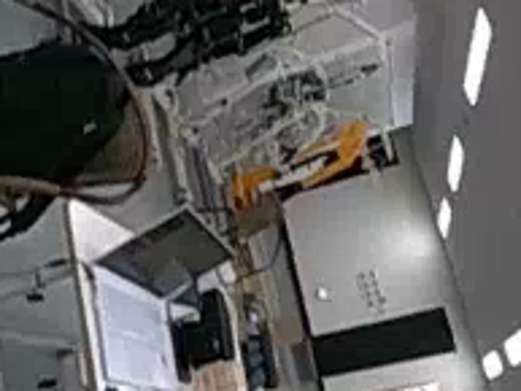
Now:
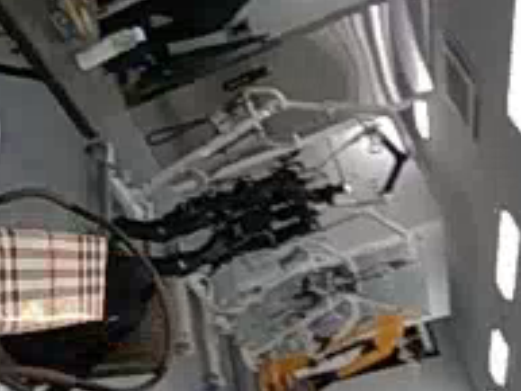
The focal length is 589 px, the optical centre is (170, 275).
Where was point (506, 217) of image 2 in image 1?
[481, 17]
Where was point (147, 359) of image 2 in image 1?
[126, 169]
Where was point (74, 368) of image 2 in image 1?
[55, 177]
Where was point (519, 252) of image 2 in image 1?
[488, 57]
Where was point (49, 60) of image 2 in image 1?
out of view
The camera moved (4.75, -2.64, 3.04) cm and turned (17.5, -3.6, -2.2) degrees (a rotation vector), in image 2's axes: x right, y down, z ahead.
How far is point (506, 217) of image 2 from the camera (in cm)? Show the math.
Match in image 1: (481, 17)
Lens distortion: small
Without the rotation = (481, 17) rotated by (-17.5, 3.6, 2.2) degrees = (509, 218)
Shift in x = 509 − 506 = 3 px, too small to triangulate
Estimated depth ≈ 501.6 cm
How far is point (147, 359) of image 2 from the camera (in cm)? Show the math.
Match in image 1: (126, 169)
Lens distortion: small
Without the rotation = (126, 169) rotated by (-17.5, 3.6, 2.2) degrees = (164, 350)
Shift in x = 164 − 147 = 17 px
Pixels from centre = 164 − 170 = -6 px
Depth = (focal length × move right − pixels from centre × move ahead) / shift = (589 × 4.75 − (-6) × 3.04) / 17 = (2797.75 − (-18.24)) / 17 = 2815.99 / 17 = 165.6 cm
